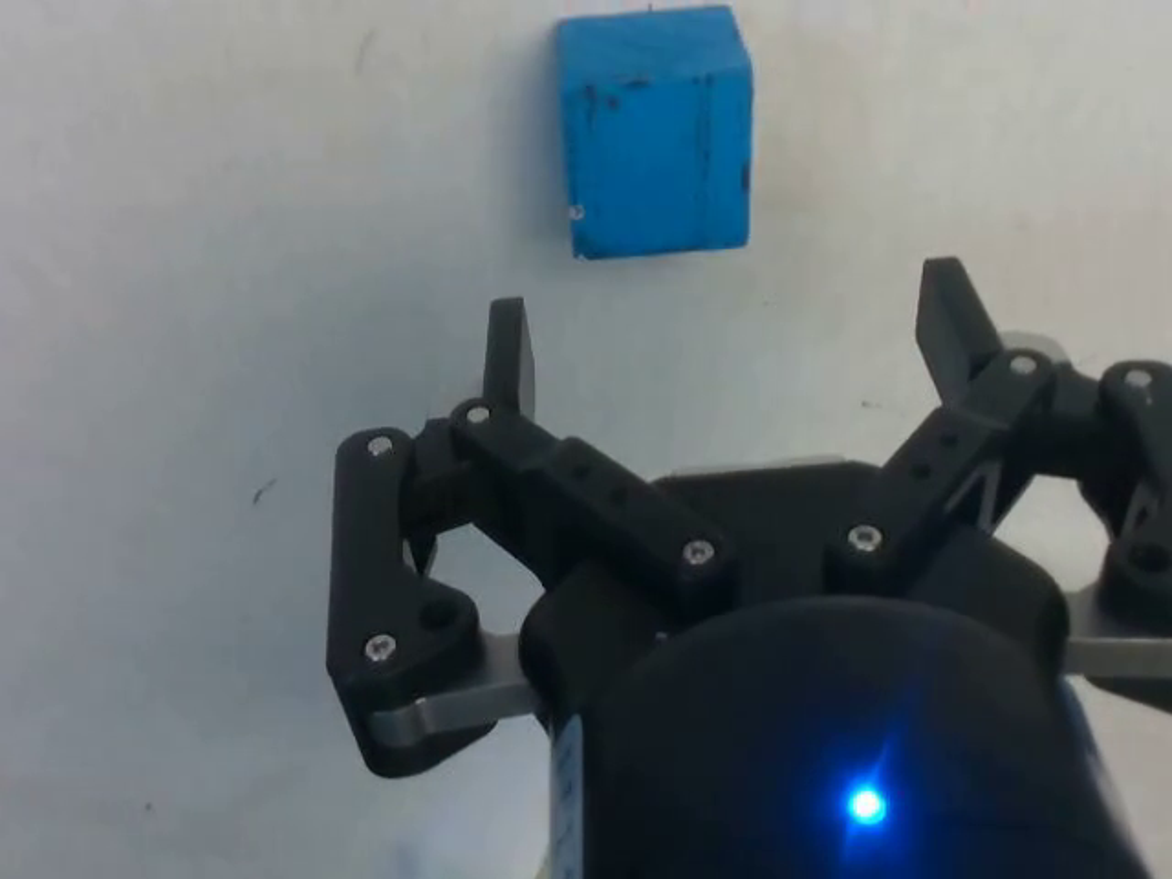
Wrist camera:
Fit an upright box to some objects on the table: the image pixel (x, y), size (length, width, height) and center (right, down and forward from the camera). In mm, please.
- blue block: [656, 108], [51, 49, 51], [18, -88, 312] mm

